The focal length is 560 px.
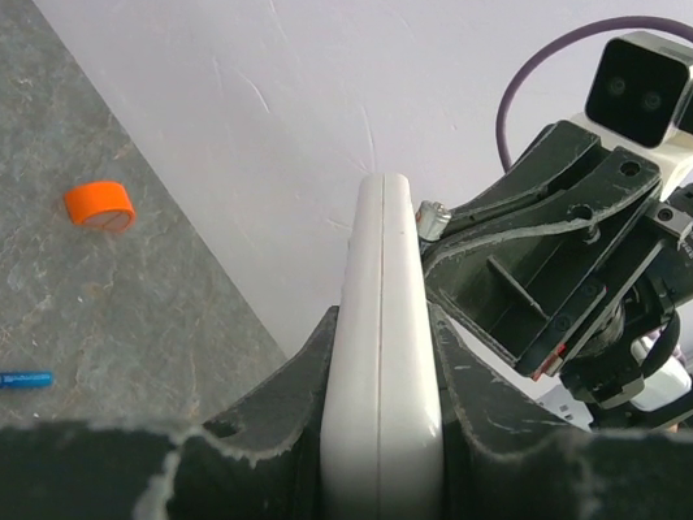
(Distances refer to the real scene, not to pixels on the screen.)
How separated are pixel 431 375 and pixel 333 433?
23 millimetres

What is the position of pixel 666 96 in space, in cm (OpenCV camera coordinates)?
(14.1, -7.2, 23.4)

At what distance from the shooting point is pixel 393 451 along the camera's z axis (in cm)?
7.6

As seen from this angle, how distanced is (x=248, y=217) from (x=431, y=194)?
0.841 ft

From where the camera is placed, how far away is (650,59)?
23.3cm

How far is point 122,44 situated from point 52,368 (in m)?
0.48

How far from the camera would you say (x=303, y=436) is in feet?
0.24

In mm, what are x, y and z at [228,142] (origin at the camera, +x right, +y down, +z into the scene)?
(-158, -159, 772)

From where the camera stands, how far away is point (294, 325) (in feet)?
2.77

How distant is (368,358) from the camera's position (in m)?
0.09

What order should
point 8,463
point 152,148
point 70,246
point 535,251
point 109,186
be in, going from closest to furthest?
point 8,463 → point 535,251 → point 70,246 → point 109,186 → point 152,148

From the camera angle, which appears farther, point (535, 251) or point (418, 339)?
point (535, 251)

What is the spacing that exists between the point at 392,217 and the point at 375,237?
0.040ft

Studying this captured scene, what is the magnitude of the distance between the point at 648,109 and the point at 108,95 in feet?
2.31

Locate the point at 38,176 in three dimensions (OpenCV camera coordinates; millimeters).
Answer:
(-283, -78, 539)

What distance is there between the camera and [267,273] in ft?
2.70

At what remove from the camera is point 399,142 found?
29.63 inches

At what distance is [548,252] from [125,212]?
1.529 ft

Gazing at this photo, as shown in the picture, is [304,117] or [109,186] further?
[304,117]

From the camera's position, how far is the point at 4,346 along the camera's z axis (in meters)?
0.41

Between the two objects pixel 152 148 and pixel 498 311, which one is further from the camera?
pixel 152 148

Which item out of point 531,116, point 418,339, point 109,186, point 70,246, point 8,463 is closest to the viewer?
point 8,463

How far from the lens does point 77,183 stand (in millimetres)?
584
